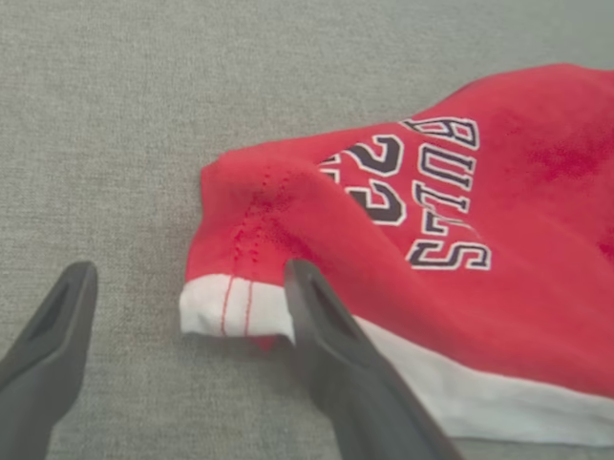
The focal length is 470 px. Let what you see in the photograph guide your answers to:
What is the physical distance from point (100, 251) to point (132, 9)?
0.451 ft

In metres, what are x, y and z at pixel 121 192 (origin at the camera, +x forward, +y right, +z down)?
(0.153, -0.063, -0.013)

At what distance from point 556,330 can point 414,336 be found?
5.1cm

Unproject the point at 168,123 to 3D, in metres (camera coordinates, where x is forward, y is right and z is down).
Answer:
(0.178, -0.054, -0.042)

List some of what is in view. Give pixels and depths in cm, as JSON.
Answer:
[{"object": "garment", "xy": [504, 240], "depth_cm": 17.5}]

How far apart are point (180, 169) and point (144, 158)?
1.4cm

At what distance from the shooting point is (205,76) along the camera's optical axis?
20.1 cm

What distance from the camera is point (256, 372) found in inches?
5.50

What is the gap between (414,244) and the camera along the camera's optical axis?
0.147 m

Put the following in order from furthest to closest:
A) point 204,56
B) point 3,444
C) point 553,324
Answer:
point 204,56, point 553,324, point 3,444

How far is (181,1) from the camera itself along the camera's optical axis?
0.759 feet

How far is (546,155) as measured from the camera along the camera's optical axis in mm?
191

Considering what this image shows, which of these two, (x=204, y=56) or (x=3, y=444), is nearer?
(x=3, y=444)

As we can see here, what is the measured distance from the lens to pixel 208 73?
0.666ft

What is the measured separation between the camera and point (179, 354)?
0.133 m

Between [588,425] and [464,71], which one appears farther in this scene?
[464,71]

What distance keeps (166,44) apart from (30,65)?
0.062m

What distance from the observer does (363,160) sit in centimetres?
15.4
